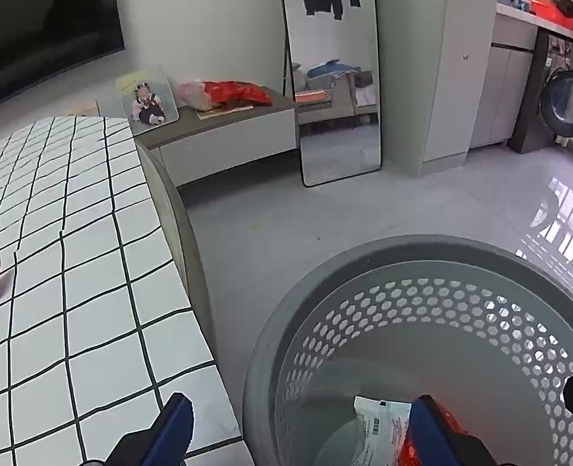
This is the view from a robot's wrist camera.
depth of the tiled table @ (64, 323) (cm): 18.7
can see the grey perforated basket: Yes
